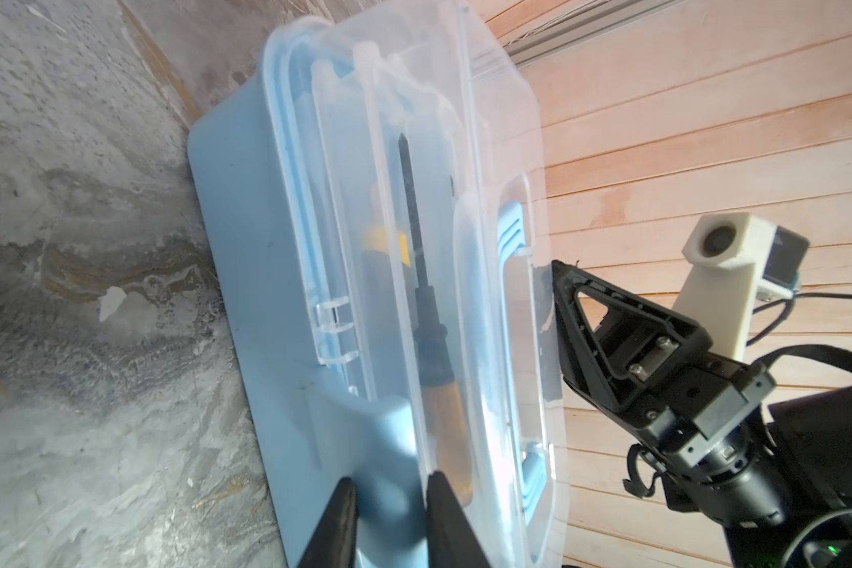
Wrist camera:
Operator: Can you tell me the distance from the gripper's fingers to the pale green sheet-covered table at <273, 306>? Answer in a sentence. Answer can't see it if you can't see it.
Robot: can't see it
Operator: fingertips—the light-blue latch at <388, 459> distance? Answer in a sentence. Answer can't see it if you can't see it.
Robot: The distance separating the light-blue latch at <388, 459> from the fingertips is 14 millimeters.
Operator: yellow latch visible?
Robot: no
